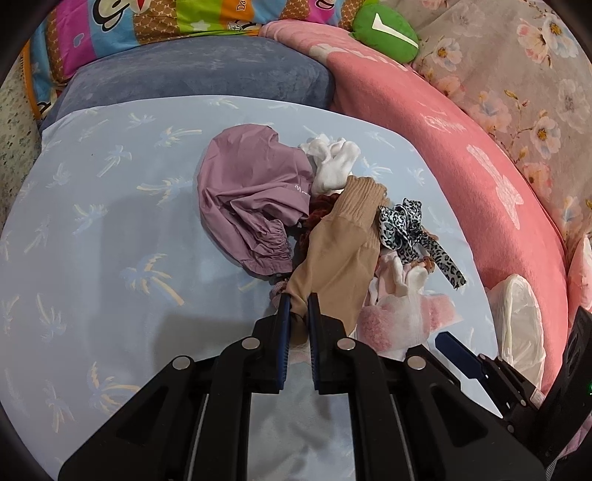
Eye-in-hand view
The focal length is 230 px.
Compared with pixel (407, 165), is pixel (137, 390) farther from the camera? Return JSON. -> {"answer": false}
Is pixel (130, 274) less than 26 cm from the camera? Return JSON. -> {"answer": true}
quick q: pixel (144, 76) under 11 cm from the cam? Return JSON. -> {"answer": false}
